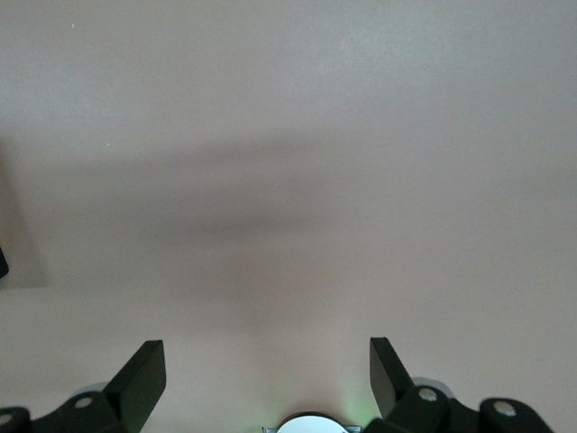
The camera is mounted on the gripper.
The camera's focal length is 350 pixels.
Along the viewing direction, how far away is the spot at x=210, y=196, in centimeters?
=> about 51.6 cm
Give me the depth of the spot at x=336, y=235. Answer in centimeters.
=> about 52.3 cm
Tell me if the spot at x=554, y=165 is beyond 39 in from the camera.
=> no
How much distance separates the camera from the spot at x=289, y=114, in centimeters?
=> about 46.9 cm
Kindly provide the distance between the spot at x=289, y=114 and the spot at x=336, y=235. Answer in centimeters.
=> about 18.8 cm
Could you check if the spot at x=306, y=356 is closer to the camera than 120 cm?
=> yes
